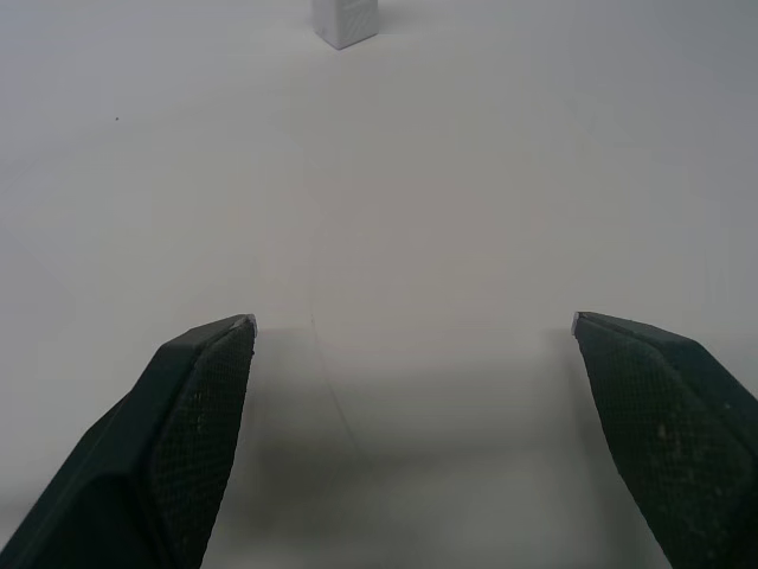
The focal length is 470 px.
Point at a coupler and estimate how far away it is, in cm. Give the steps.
Pixel: (346, 21)
Edge pixels: (312, 24), (378, 24)
Size in the image = 378 - 312 = 66 px
True size ≈ 2.8 cm
Depth = focal length * true size / size in the image = 470 * 2.8 / 66 = 19.9 cm
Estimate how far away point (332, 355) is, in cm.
11.2
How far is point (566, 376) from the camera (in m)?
0.110
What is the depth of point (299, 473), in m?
0.098
